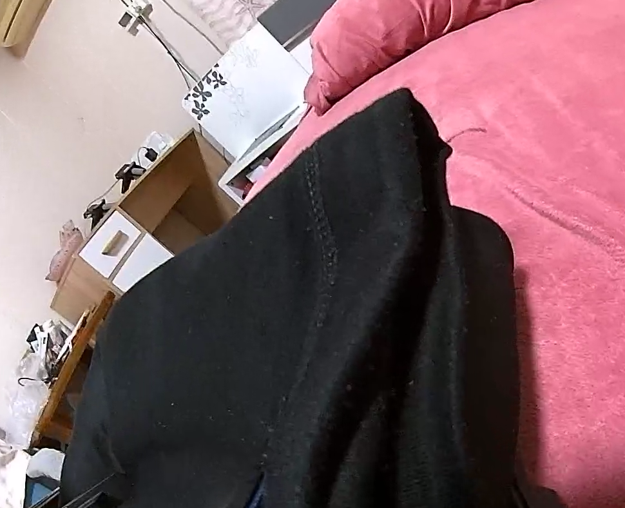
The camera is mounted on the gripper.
### How far off is the spot at pixel (549, 207) from whoever took this picture in inches? Tell me briefly.
The depth of the spot at pixel (549, 207) is 7 inches.

### How far off is the spot at pixel (609, 120) from whoever took this picture in inches? Tell me briefly.
The depth of the spot at pixel (609, 120) is 7 inches.

### How far off is the spot at pixel (469, 196) from whoever took this picture in inches? Tell me briefly.
The depth of the spot at pixel (469, 196) is 9 inches.

### How far off is the spot at pixel (387, 169) from whoever took this picture in inches? Tell me briefly.
The depth of the spot at pixel (387, 169) is 4 inches.

### How far off is the spot at pixel (334, 500) from whoever took this picture in inches? Tell me briefly.
The depth of the spot at pixel (334, 500) is 3 inches.

### How far off is the spot at pixel (261, 21) from whoever took this picture in inches? Tell me briefly.
The depth of the spot at pixel (261, 21) is 59 inches.

### What's the length of the vector from the spot at pixel (469, 196) to the spot at pixel (609, 120) in inches? Answer in a sentence.
The direct distance between the spot at pixel (469, 196) and the spot at pixel (609, 120) works out to 4 inches.

### Distance of the spot at pixel (78, 267) from camera < 100 inches? Reply YES or NO.
YES

